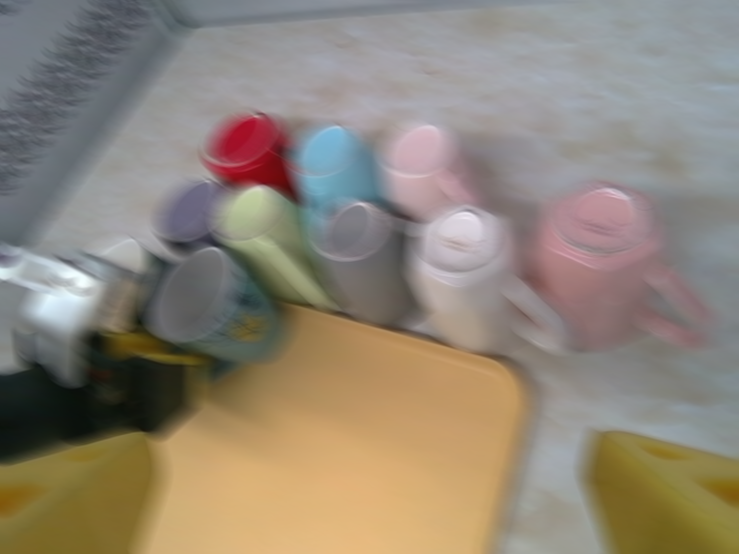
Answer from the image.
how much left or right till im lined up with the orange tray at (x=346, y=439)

Left 0.018 metres

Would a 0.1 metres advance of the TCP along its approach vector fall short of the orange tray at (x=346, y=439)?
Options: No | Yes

Yes

